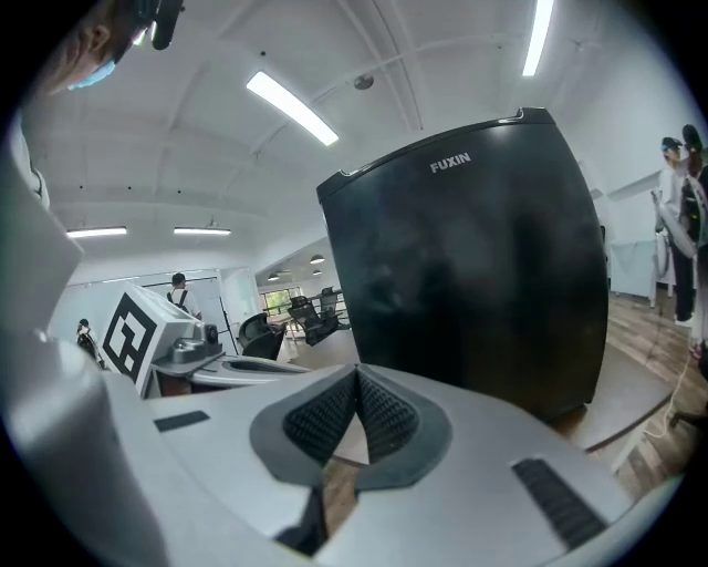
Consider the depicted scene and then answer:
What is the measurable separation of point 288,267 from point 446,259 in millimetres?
5318

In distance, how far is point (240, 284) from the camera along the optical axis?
440.5cm

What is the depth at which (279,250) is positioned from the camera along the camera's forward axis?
13.653 feet

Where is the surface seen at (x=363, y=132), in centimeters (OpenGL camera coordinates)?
(11.2, 267.9, -239.8)

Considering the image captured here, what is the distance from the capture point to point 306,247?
385.5 cm

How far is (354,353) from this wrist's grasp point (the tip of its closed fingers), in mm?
665

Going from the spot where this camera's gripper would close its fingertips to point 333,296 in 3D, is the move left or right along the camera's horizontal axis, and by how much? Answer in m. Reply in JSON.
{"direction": "left", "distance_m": 0.492}

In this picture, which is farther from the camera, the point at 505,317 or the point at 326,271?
the point at 326,271

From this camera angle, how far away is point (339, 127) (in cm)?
222.6

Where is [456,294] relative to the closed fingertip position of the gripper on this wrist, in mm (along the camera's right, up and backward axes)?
(129, 38, -81)

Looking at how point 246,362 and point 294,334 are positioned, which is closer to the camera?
point 246,362

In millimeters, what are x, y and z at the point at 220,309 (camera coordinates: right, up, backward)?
(-2266, -459, -2303)

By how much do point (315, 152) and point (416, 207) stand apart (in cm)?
355.6

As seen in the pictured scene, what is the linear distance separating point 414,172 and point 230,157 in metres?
3.78

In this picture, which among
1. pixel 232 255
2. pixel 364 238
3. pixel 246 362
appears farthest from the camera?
pixel 232 255

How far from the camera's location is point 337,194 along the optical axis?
0.24 metres

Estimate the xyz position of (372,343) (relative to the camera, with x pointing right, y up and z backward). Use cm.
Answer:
(2.4, -9.7, -25.1)

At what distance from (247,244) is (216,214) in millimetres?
1299

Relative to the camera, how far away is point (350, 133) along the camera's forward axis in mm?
2384

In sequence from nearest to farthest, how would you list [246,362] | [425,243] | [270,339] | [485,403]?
[485,403], [246,362], [425,243], [270,339]

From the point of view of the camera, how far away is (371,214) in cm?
22.3

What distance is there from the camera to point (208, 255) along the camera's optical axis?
11.661 feet

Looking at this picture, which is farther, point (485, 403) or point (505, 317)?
point (505, 317)

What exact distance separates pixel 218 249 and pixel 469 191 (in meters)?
5.42

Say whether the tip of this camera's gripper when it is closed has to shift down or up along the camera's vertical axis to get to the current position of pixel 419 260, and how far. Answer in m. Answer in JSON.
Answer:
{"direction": "up", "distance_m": 0.080}

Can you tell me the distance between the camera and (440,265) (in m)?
0.19

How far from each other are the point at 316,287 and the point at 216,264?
117.87 inches
